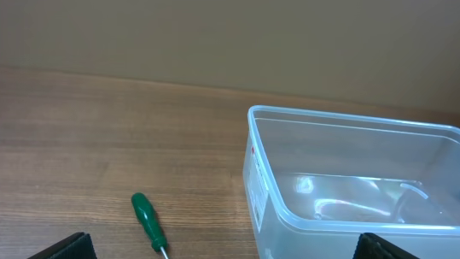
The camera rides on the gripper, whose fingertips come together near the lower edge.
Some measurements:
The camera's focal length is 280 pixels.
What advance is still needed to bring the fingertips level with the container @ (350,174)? About 27.5 cm.
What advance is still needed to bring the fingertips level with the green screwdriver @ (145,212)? About 15.8 cm.
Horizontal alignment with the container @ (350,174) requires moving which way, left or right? It's right for the container @ (350,174).
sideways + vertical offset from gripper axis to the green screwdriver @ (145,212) Shift 8.5 cm left and 11.3 cm down.
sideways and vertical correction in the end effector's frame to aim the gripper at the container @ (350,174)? Move 17.9 cm right and 13.9 cm down.
